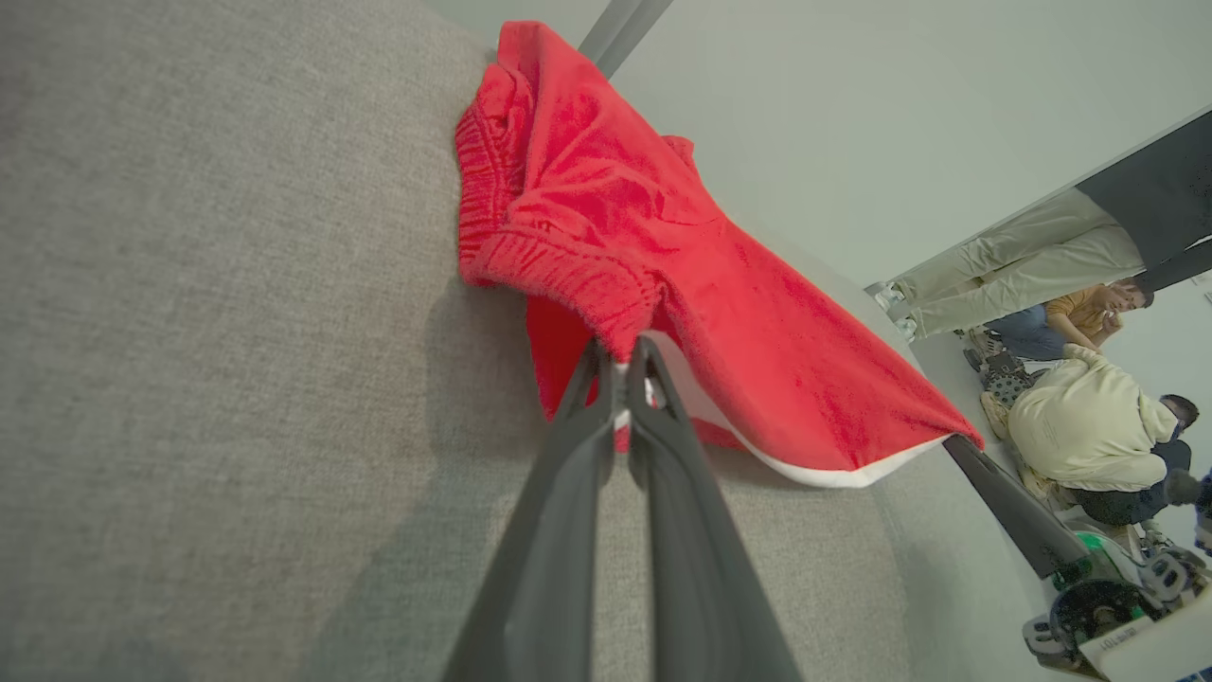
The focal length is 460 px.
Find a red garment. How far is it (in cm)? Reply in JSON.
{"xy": [595, 228], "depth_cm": 18.4}
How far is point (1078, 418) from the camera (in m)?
1.599
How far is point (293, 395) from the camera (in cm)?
11.2
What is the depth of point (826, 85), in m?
0.655
